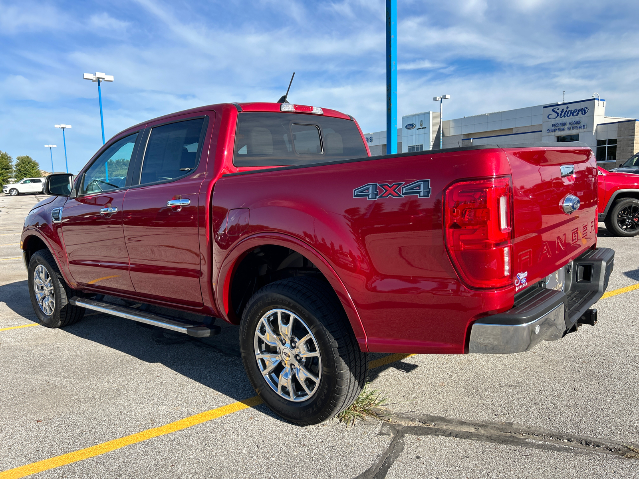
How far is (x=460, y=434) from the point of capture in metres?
2.85

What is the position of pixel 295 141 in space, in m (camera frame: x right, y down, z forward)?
(-0.21, -0.84, 4.20)

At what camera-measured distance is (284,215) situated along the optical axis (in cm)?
291

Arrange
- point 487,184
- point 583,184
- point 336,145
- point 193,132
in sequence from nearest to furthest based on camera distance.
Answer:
1. point 487,184
2. point 583,184
3. point 193,132
4. point 336,145

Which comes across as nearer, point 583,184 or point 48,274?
point 583,184

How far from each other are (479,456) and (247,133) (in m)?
2.70

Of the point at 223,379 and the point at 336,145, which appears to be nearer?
the point at 223,379

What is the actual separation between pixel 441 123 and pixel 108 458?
45961 mm

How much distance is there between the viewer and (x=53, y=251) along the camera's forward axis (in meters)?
5.11

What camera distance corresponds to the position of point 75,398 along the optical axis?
3551mm

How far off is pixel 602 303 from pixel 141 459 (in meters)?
4.80

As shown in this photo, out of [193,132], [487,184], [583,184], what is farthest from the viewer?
[193,132]

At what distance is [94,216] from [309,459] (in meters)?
3.00

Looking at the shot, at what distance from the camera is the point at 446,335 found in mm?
2477

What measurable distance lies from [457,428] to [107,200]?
334 cm

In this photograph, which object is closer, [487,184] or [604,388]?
[487,184]

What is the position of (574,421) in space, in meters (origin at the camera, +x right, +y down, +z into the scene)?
(1.51, 1.08, 2.92)

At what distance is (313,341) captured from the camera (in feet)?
9.57

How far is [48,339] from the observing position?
5004 millimetres

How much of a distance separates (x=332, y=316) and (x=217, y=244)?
3.36 ft

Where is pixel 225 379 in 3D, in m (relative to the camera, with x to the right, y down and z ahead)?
(-0.73, 1.08, 3.79)

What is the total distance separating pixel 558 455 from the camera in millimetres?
2604

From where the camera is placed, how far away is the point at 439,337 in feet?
8.21
